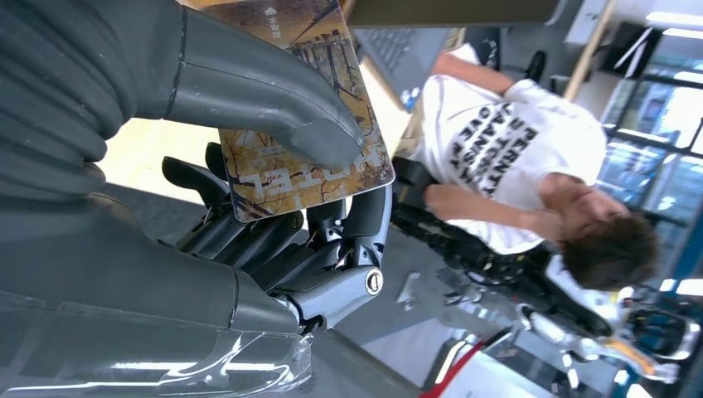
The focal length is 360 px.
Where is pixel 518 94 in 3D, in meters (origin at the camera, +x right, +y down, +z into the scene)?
(0.491, -0.316, 1.034)

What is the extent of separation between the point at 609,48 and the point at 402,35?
2.905 metres

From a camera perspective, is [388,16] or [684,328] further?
[684,328]

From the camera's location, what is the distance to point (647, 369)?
154.3cm

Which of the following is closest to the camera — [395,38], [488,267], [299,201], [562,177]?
[299,201]

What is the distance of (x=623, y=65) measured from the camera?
2.583 m

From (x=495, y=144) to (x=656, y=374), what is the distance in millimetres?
1371

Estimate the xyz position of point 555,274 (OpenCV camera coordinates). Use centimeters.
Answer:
(103.0, 36.0, 178.3)

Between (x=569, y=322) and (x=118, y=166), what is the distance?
1.958 m

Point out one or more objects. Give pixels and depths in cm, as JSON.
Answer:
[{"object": "person", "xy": [514, 158], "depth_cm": 101.5}]

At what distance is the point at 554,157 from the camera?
0.971m

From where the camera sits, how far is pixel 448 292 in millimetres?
2064

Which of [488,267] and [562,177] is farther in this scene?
[488,267]

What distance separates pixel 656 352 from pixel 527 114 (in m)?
1.417

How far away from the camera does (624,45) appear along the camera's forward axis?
2.566m

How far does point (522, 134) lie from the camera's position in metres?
1.008

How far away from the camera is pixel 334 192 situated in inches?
4.94

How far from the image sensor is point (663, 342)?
159.9 cm
